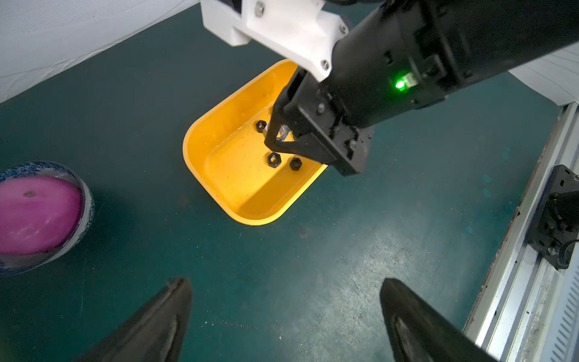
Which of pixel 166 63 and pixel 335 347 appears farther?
pixel 166 63

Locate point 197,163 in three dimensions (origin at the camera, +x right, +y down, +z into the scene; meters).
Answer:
(-0.126, -0.015, 0.288)

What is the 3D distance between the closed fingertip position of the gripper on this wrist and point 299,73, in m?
0.115

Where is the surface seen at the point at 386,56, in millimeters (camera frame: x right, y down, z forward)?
(49, -54, 99)

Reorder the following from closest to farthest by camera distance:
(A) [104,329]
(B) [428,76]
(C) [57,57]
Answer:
1. (B) [428,76]
2. (A) [104,329]
3. (C) [57,57]

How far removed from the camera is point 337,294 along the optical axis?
0.288 m

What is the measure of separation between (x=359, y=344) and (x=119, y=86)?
1.708ft

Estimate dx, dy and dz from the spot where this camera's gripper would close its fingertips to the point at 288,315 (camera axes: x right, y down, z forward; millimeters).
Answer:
(3, 127, 177)

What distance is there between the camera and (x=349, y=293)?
0.952 ft

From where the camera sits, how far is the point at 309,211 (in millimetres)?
319

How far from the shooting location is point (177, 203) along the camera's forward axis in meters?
0.297

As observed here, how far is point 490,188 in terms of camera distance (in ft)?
1.236

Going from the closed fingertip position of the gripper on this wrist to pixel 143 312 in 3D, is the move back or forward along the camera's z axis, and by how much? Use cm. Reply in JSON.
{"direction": "back", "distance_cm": 2.5}

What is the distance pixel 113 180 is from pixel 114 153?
0.136ft

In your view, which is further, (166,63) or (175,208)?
(166,63)

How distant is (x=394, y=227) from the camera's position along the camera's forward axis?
32.9 cm

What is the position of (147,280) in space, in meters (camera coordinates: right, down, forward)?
(-0.181, 0.129, 0.263)

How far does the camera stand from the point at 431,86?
0.098 m

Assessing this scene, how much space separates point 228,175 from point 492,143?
20.49 inches

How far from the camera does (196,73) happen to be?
0.367 metres

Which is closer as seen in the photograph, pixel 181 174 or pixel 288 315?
pixel 288 315

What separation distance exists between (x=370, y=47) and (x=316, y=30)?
0.033 meters

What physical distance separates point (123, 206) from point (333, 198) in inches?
12.14

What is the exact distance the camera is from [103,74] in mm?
342

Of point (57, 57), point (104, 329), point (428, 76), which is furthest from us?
point (57, 57)

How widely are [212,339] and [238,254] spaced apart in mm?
97

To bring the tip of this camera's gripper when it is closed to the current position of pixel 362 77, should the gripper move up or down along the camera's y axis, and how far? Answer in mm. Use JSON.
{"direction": "up", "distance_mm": 100}
